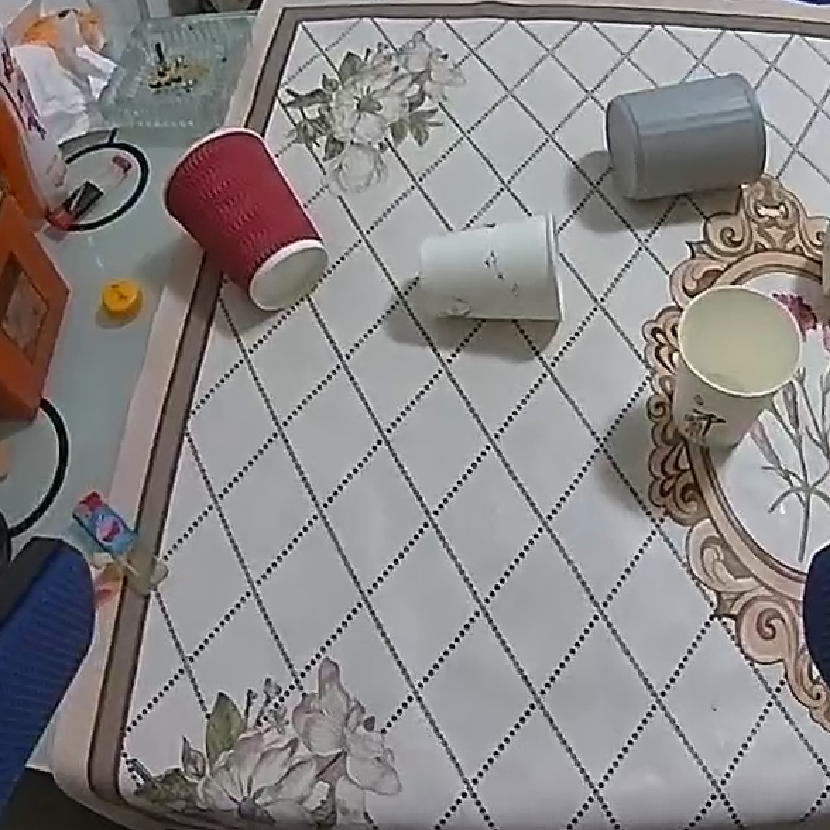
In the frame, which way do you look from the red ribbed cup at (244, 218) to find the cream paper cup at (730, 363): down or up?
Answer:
down
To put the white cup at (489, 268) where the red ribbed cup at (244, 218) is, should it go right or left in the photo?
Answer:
left
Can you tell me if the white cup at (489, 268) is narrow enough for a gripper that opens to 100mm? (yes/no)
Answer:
yes
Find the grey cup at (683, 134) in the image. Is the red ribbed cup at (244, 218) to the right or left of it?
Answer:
left
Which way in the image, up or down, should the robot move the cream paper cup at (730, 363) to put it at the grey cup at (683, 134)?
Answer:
up
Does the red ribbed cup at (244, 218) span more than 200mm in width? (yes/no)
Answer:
no
